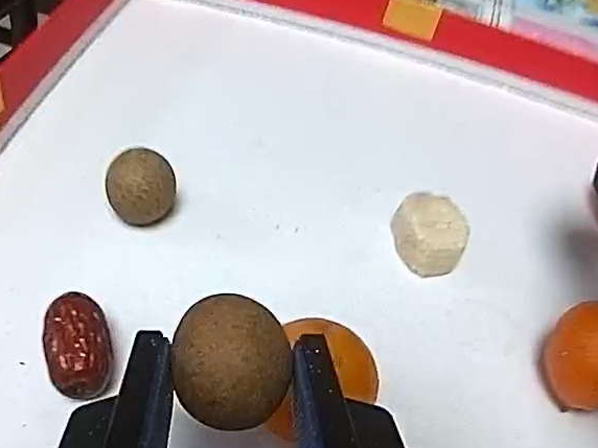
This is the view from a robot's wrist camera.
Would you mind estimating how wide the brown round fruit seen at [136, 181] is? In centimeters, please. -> 2.2 cm
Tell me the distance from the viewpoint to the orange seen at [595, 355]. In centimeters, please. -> 15.3 cm
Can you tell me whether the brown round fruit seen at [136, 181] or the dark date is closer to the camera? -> the dark date
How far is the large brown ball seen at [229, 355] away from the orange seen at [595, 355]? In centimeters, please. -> 11.0 cm
